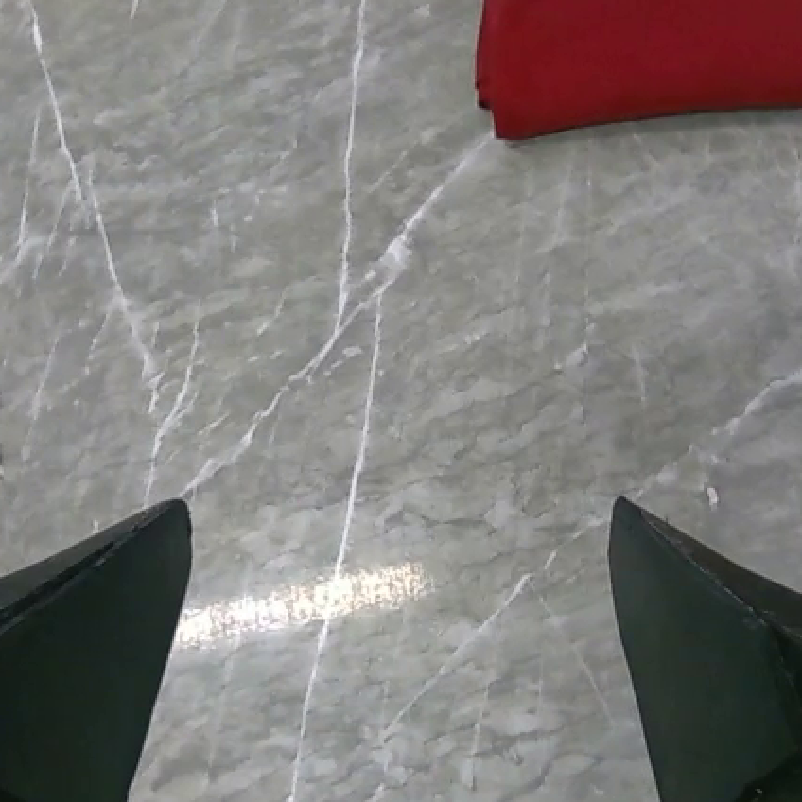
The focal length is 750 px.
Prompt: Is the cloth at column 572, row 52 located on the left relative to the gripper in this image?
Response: No.

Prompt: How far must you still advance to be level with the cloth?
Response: Estimated 27.6cm.

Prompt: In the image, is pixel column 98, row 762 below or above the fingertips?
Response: Pixel column 98, row 762 appears below the fingertips in the image.

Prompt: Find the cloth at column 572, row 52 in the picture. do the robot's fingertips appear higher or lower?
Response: In the picture, the robot's fingertips appear lower than the cloth at column 572, row 52.

